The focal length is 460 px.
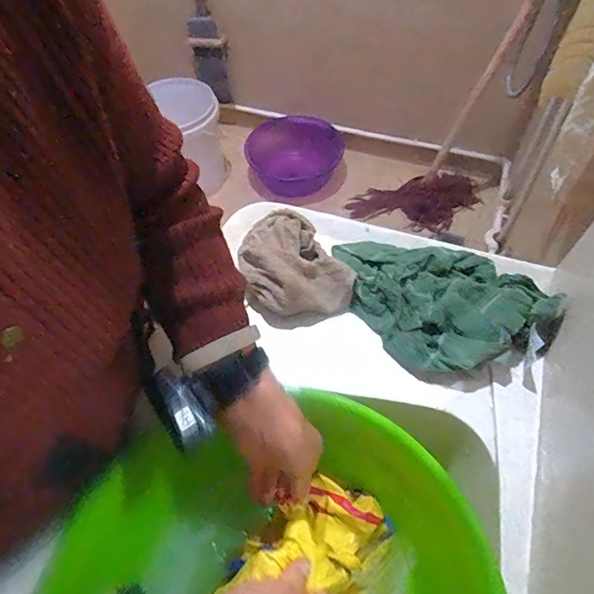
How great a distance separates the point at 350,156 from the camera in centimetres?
196.3

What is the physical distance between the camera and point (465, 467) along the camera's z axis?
47.4cm

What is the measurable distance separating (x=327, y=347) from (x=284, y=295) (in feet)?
1.792

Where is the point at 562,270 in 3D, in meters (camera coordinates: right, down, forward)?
(0.296, -0.031, 0.512)

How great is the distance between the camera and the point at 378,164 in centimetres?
193.3

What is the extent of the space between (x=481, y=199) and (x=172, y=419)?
1589mm

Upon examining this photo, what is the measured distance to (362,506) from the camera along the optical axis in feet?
1.639

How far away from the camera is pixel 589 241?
0.476m

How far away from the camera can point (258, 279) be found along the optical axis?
0.516 meters

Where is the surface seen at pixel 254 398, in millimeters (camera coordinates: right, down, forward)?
(-37, 87, 406)

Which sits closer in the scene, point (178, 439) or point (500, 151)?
point (178, 439)

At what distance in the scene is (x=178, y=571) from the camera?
0.478 metres

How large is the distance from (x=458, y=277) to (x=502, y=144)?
3.846 feet

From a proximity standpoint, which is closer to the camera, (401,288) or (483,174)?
(401,288)

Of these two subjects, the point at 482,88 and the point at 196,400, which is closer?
the point at 196,400

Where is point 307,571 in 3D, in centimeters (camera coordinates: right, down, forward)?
(0.9, 23.3, 40.7)

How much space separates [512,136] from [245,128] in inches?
42.90

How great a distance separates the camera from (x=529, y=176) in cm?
139.9

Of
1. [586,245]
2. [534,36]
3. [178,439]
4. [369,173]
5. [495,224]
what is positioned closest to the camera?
[178,439]

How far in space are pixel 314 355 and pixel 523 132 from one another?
0.924 meters

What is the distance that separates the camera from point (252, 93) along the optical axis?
207.5cm

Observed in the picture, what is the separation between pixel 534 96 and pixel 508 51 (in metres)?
0.166

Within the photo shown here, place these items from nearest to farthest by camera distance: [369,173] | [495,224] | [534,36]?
[534,36] → [495,224] → [369,173]
